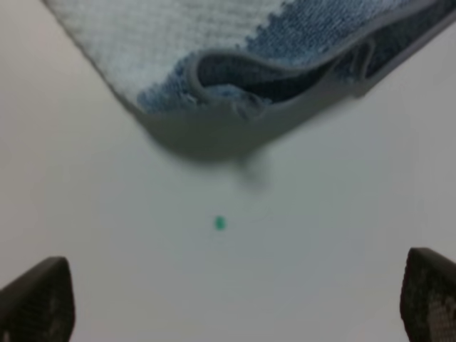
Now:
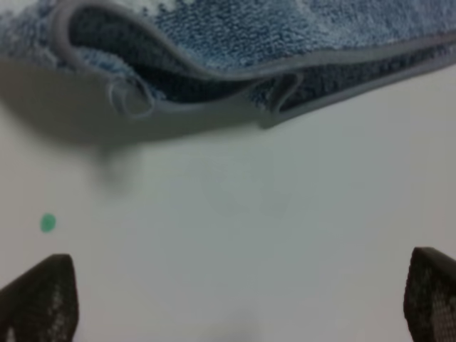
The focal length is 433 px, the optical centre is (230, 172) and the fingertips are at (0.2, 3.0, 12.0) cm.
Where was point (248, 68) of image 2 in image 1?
[326, 53]
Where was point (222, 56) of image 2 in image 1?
[303, 54]
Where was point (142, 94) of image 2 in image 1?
[255, 103]
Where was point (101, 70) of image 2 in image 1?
[223, 96]
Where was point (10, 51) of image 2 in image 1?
[166, 106]
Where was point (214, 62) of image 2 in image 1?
[298, 60]
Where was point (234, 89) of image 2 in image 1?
[320, 74]
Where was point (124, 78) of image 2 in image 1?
[239, 97]
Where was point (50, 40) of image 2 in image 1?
[188, 89]
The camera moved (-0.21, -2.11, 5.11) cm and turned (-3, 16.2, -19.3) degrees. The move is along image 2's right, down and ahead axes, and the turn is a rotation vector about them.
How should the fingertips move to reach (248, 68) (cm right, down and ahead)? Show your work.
Same point in image 1: (326, 53)
Lens distortion: small
With the camera's turn undone = (326, 53) rotated by (3, -16.2, 19.3) degrees = (242, 51)
Parallax in y = 51 - 68 = -17 px
Pixels from centre = 51 - 172 = -121 px
Depth = (focal length * move down - pixels from centre * move ahead) / parallax = (433 * (-2.11) - (-121) * 5.11) / (-17) = (-913.63 - (-618.31)) / (-17) = -295.32 / (-17) = 17.4 cm
Right of the camera = (x - centre x) * depth / focal length = (248 - 230) * 17.4 / 433 = 0.7 cm
Down from the camera = (y - centre y) * depth / focal length = (68 - 172) * 17.4 / 433 = -4.2 cm
Offset = (right, down, depth) - fingertips = (0.7, -4.2, 17.4) - (0.2, 3.0, 12.0) = (0.5, -7.2, 5.4) cm
Between the fingers? no
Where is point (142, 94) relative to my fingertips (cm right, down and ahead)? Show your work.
Same point in image 1: (255, 103)
Lens distortion: small
With the camera's turn undone = (255, 103) rotated by (3, -16.2, 19.3) degrees = (159, 70)
Parallax in y = 70 - 94 = -24 px
Pixels from centre = 70 - 172 = -102 px
Depth = (focal length * move down - pixels from centre * move ahead) / parallax = (433 * (-2.11) - (-102) * 5.11) / (-24) = (-913.63 - (-521.22)) / (-24) = -392.41 / (-24) = 16.4 cm
Right of the camera = (x - centre x) * depth / focal length = (142 - 230) * 16.4 / 433 = -3.3 cm
Down from the camera = (y - centre y) * depth / focal length = (94 - 172) * 16.4 / 433 = -3.0 cm
Offset = (right, down, depth) - fingertips = (-3.3, -3.0, 16.4) - (0.2, 3.0, 12.0) = (-3.5, -6.0, 4.4) cm
Between the fingers? no
